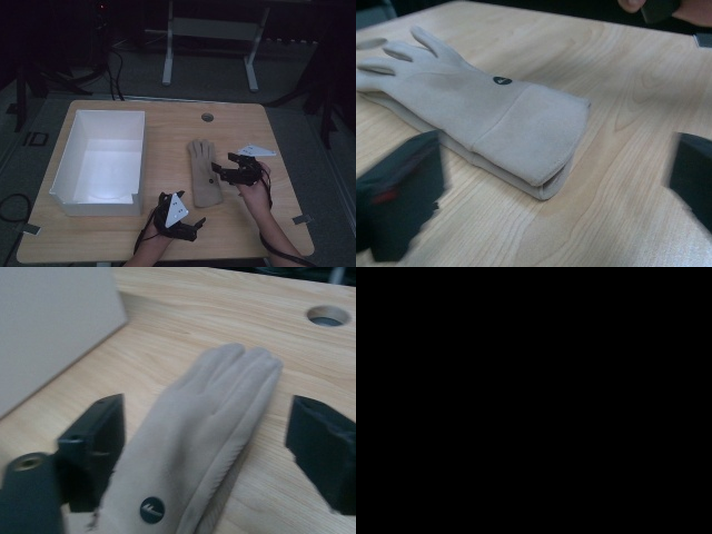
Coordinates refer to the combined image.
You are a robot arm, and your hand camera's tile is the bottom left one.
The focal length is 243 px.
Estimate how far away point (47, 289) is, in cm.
24.5
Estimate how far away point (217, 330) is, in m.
0.31
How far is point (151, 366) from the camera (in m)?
0.28
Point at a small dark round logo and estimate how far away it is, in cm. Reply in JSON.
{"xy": [151, 511], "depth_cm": 15.6}
